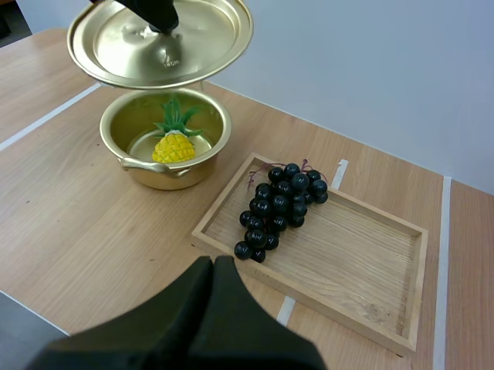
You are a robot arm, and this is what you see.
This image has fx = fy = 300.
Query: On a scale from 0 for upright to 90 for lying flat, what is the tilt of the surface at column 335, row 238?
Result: 89 deg
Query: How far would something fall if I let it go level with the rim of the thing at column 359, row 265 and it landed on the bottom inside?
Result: 16 millimetres
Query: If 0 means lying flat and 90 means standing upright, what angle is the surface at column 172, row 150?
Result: 14 deg
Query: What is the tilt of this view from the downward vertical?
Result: 39 deg
